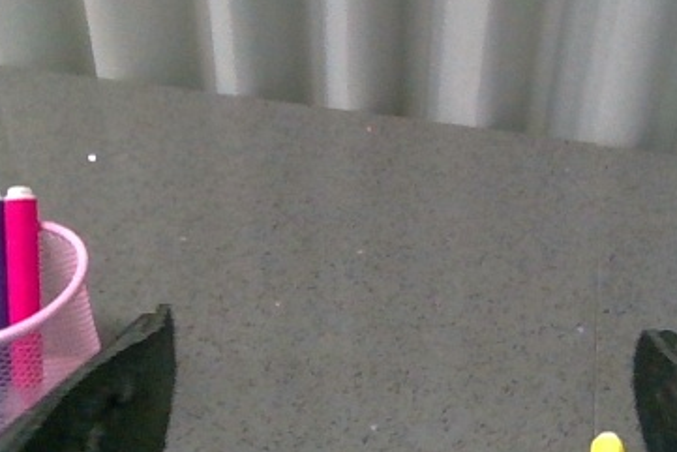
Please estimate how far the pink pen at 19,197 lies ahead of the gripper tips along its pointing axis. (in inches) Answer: 9.1 inches.
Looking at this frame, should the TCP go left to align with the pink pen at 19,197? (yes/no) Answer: Yes.
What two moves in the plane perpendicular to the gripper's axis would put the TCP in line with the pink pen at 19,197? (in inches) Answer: Left by 6.6 inches, down by 4.7 inches.
